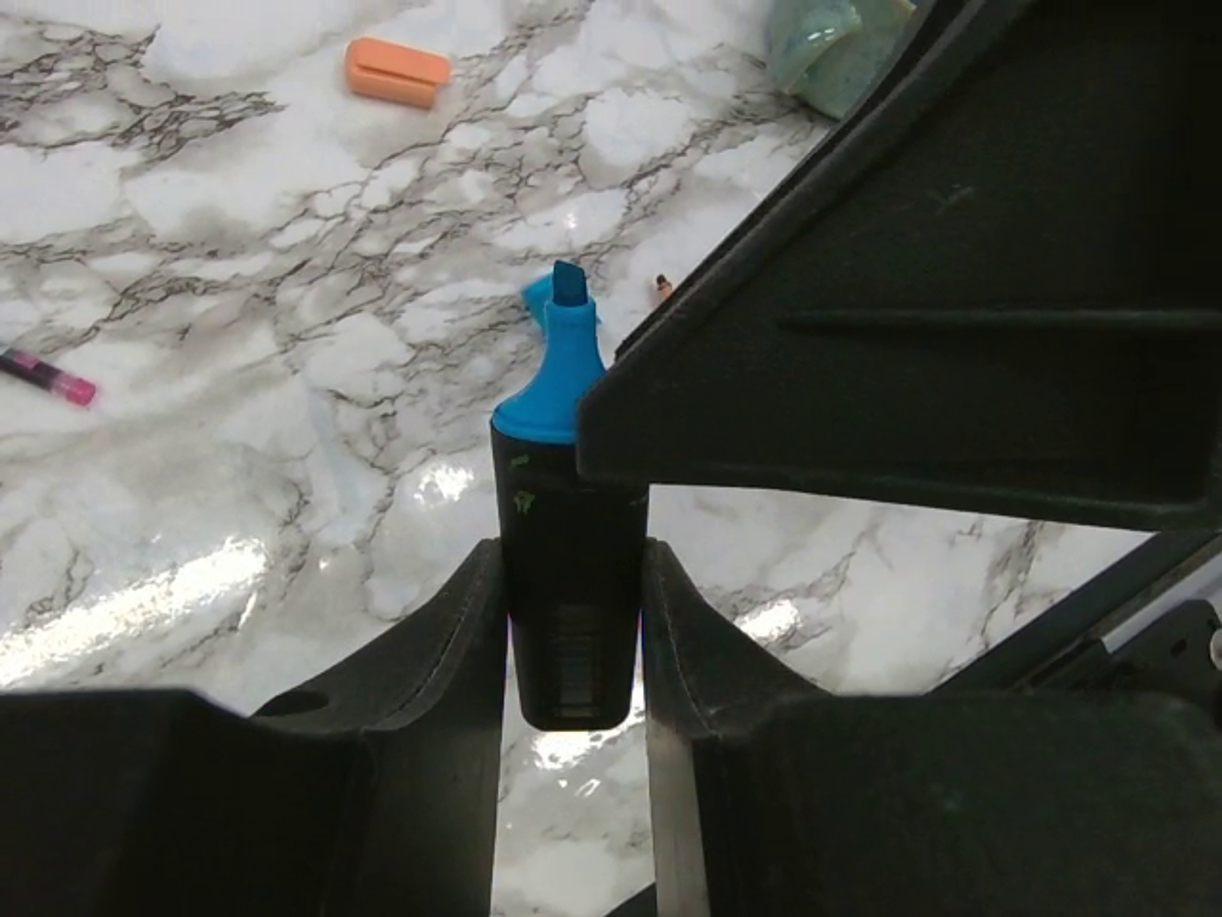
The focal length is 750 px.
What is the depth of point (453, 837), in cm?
8.5
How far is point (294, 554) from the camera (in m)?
0.29
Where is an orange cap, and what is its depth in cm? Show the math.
Pixel: (388, 71)
Edges: (346, 62), (444, 82)
Apparent span = √((444 − 346)² + (82 − 62)²) = 100 px
Physical span ≈ 4.3 cm
Distance from the camera = focal length × physical span ÷ apparent span = 750 × 4.3 ÷ 100 = 32.2 cm
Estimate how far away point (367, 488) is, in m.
0.31
